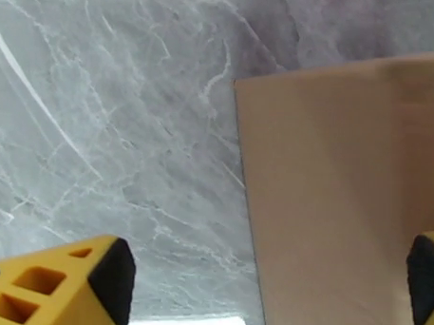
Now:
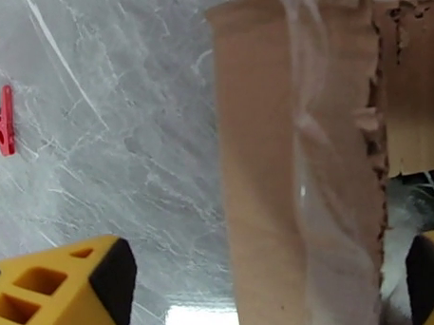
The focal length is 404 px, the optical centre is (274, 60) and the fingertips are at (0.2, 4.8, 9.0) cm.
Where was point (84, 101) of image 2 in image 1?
[66, 145]
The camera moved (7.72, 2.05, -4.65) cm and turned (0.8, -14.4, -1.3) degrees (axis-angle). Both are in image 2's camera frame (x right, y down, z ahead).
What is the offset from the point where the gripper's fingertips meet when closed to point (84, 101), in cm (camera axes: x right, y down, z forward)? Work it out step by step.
In image 1: (66, 145)
Lens distortion: small
Without the rotation = (66, 145) rotated by (-0.8, 14.4, 1.3) degrees = (180, 140)
Shift in x = 180 - 84 = 96 px
Pixels from centre = 180 - 274 = -94 px
Depth = (focal length × move right - pixels from centre × move ahead) / shift = (404 × 7.72 - (-94) × (-4.65)) / 96 = (3118.88 - 437.1) / 96 = 2681.78 / 96 = 27.9 cm
Right of the camera ≈ -14.5 cm
Down from the camera ≈ 3.1 cm
From the fingertips = (right, down, depth) - fingertips = (-14.5, 3.1, 27.9) - (0.2, 4.8, 9.0) = (-14.7, -1.7, 18.9) cm
Would closing now pinch that exact spot? no
